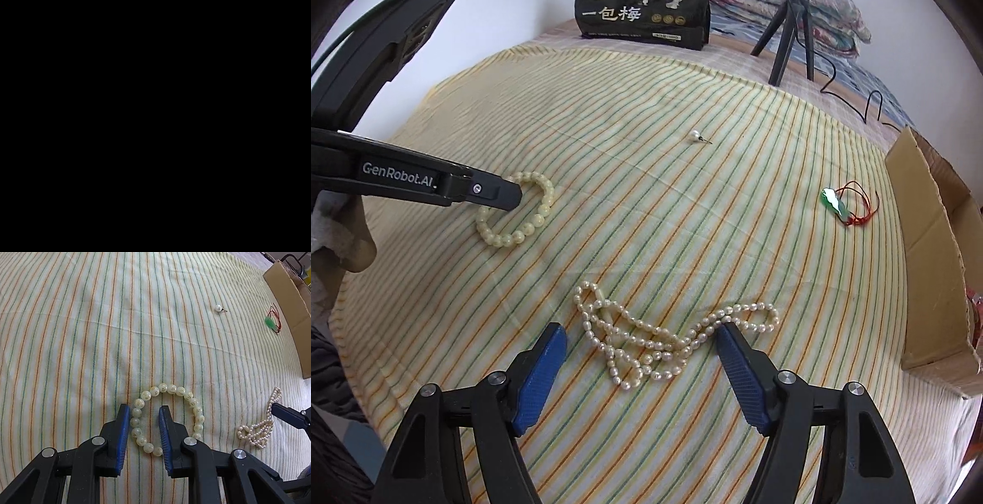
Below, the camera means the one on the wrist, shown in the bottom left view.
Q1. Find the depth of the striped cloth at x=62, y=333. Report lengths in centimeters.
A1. about 11.1 cm

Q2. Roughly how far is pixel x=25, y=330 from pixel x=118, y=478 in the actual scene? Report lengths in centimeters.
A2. about 13.8 cm

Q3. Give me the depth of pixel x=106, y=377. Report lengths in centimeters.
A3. about 11.5 cm

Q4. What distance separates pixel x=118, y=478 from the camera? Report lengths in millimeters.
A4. about 100 mm

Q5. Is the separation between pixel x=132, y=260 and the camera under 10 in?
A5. yes

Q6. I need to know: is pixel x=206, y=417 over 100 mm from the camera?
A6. yes

